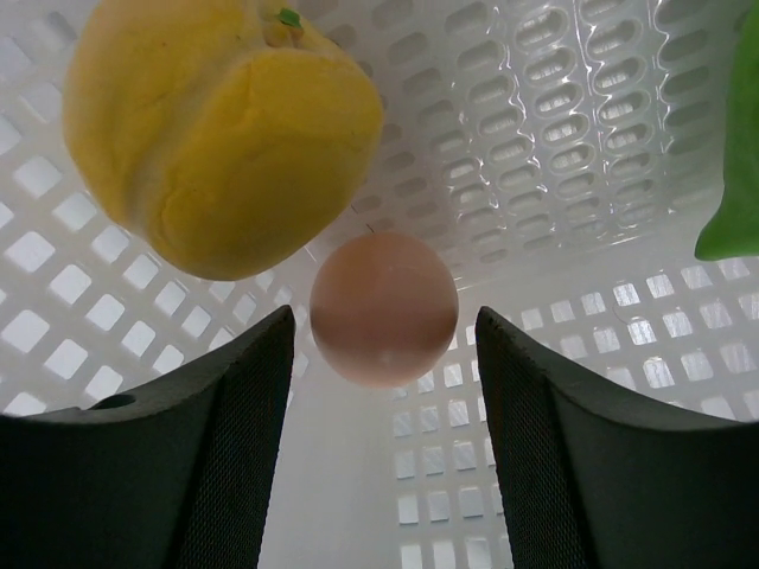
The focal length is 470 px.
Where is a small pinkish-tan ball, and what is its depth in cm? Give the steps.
Location: (384, 306)
Edge pixels: (384, 231), (384, 387)
Size in the image = 387 − 231 = 156 px
Real size ≈ 4.4 cm
Distance = focal length × real size / size in the image = 470 × 4.4 / 156 = 13.3 cm
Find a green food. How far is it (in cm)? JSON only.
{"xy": [735, 178], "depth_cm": 10.7}
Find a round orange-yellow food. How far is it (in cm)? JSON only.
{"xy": [219, 130], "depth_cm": 7.9}
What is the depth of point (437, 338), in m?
0.13
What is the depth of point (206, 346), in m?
0.14
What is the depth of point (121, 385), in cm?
11.4
